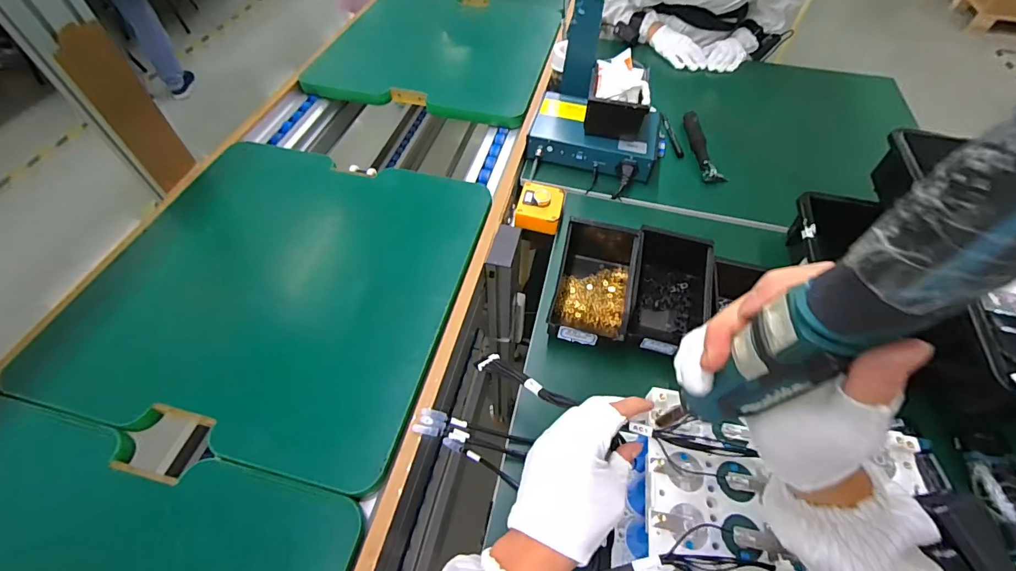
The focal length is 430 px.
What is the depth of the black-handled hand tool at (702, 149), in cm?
84.1
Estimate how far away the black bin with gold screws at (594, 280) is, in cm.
61.7
